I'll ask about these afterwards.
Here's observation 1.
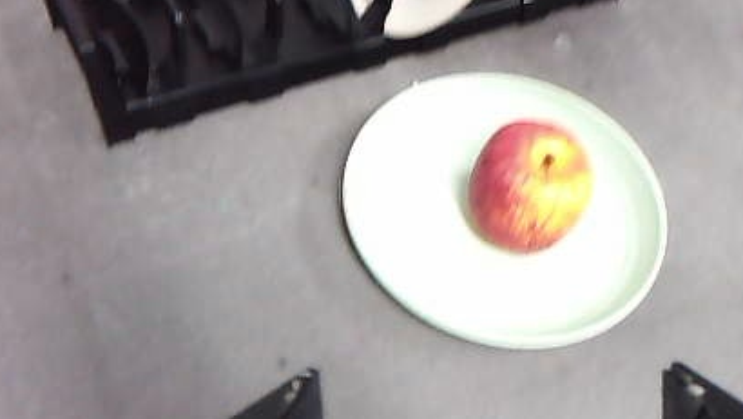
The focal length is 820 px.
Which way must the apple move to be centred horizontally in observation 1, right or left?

left

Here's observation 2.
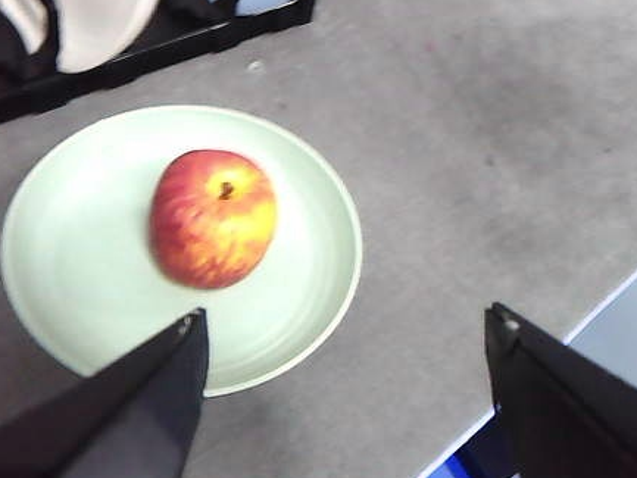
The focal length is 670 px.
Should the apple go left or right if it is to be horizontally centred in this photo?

right

